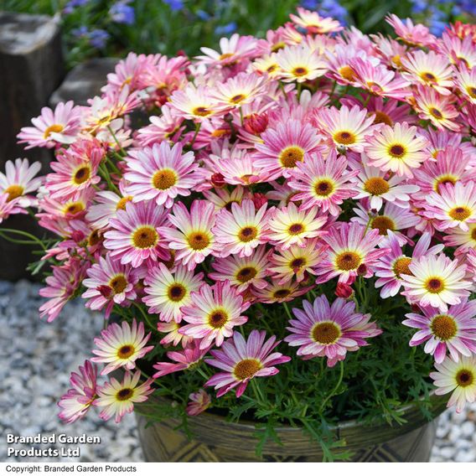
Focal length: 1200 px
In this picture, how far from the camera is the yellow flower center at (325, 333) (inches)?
30.4 inches
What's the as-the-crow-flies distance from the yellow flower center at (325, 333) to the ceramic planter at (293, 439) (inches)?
4.3 inches
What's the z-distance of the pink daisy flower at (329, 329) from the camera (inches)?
30.4 inches
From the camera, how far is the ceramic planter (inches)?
33.2 inches
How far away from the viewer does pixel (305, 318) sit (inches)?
30.6 inches
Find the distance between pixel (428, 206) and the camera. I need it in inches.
30.9 inches
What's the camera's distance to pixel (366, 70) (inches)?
32.7 inches
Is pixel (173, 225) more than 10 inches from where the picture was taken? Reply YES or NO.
YES
